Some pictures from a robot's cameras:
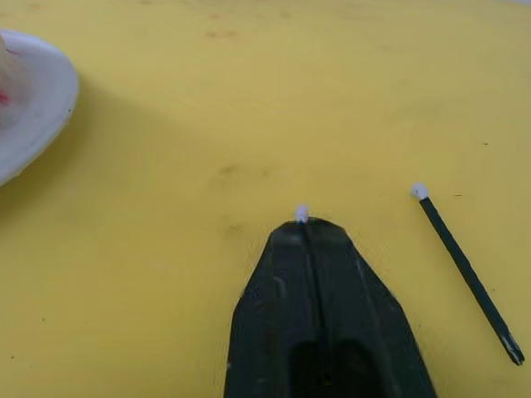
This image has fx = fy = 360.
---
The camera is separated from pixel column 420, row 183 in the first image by 12.4 cm.
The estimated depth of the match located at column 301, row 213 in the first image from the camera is 11.3 cm.
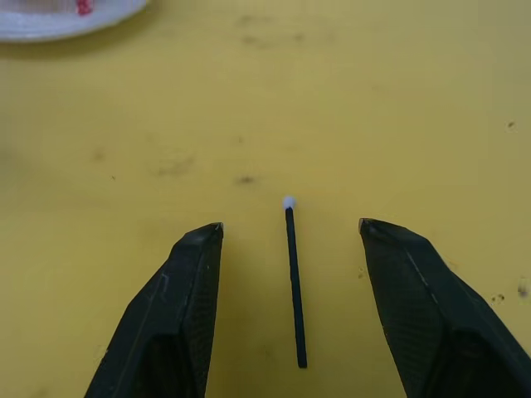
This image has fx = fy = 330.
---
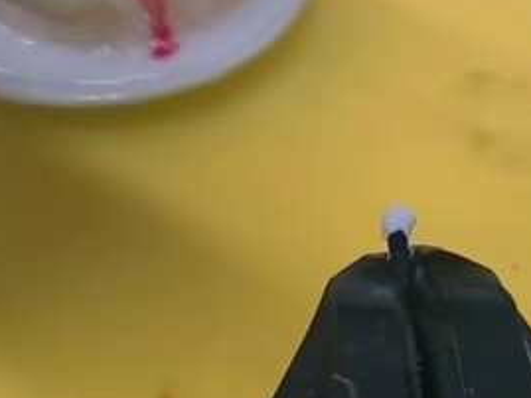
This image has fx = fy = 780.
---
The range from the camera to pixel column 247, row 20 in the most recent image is 21.5 cm.
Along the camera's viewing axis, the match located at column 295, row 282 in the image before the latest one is 10.4 cm out.
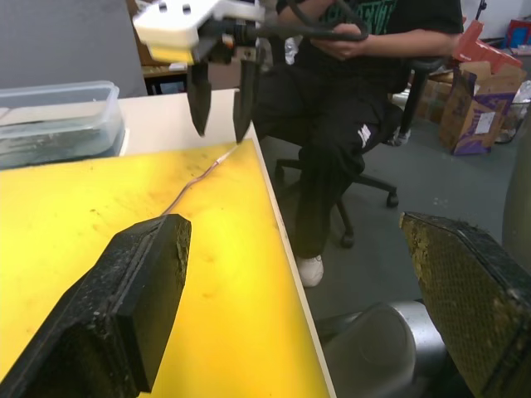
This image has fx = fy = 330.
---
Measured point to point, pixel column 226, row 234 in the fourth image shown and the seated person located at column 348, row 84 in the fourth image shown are 91.5 cm apart.
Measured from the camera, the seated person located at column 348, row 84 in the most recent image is 103.0 cm away.
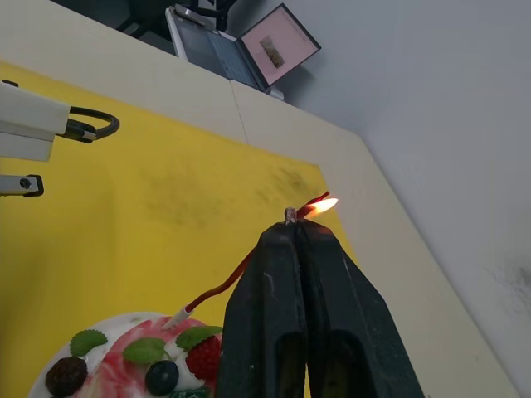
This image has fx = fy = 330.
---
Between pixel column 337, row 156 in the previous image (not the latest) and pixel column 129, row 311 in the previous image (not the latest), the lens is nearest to pixel column 129, row 311 in the previous image (not the latest).
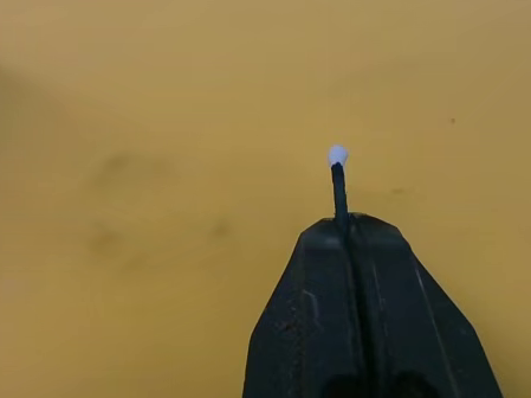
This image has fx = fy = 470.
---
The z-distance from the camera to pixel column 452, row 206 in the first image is 12.0 cm.
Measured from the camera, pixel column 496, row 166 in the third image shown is 20.0 cm away.
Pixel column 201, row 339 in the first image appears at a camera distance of 8.7 cm.
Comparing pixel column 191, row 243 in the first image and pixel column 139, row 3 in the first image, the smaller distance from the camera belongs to pixel column 191, row 243 in the first image.
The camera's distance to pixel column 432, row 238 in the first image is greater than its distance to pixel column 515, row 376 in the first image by 2.6 cm.
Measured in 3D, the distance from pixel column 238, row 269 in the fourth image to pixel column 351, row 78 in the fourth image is 96.0 cm.
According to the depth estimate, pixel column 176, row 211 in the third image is 19.2 cm from the camera.
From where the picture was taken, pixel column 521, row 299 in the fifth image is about 51.7 cm away.
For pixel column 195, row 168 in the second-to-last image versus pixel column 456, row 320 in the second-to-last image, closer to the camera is pixel column 195, row 168 in the second-to-last image.
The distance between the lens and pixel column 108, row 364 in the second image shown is 5.8 cm.
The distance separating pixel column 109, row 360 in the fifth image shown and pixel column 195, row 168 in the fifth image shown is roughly 24.9 cm.
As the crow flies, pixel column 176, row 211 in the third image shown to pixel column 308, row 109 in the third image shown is 4.9 cm.
